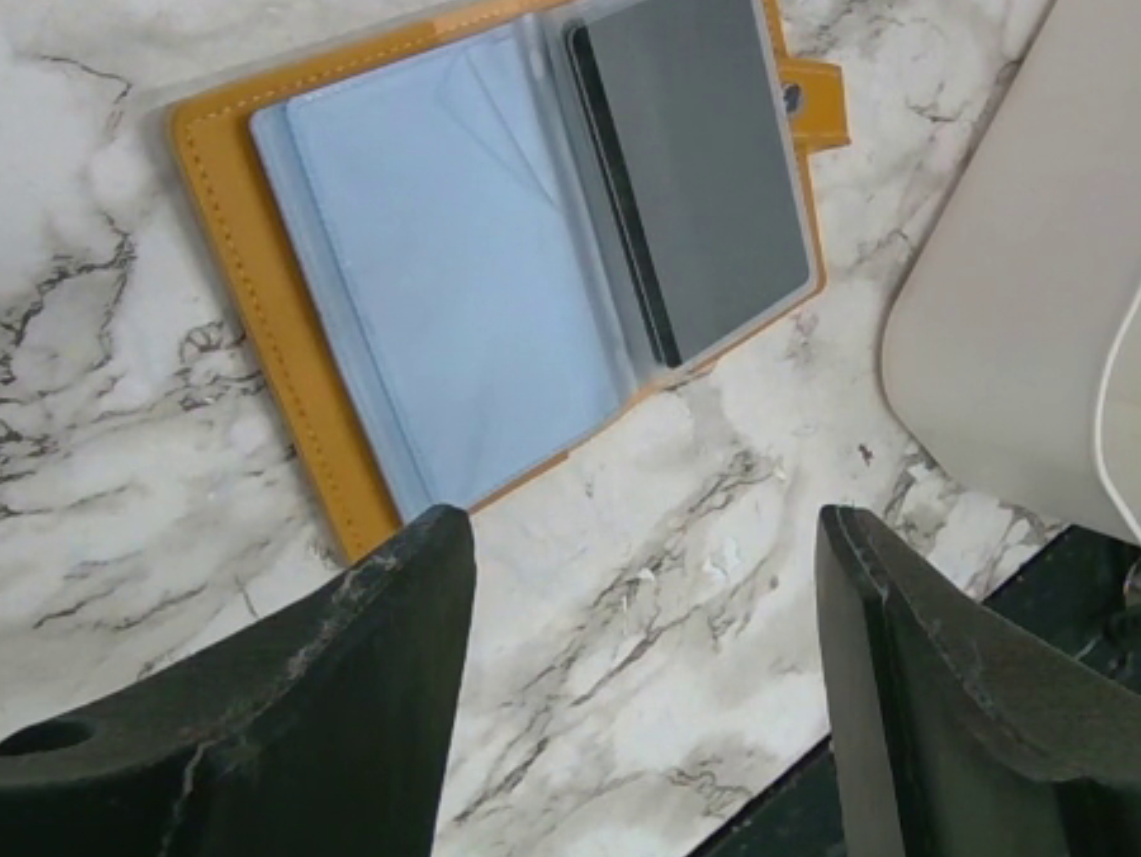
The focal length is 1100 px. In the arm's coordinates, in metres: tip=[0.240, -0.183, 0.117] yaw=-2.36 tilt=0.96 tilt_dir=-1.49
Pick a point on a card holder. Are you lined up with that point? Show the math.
Card holder: at (396, 173)
Spot straight below the gripper: (325, 412)
Gap right in the picture ≈ 0.015 m
Gap up in the picture ≈ 0.047 m
Picture right, in the arm's axes = (cos(yaw), sin(yaw)) = (cos(-2.36), sin(-2.36)) = (-0.710, -0.704)
Picture up, in the arm's axes = (-sin(yaw), cos(yaw)) = (0.704, -0.710)
Move = gap right * picture right + gap up * picture up = 0.015 * (-0.710, -0.704) + 0.047 * (0.704, -0.710) = (0.022, -0.044) m
New position = tip + move = (0.240, -0.183) + (0.022, -0.044) = (0.262, -0.227) m
Length of the move = sqrt(0.022^2 + (-0.044)^2) = 0.049 m
Lined up (within 0.02 m)? 0.049 >= 0.02, so no
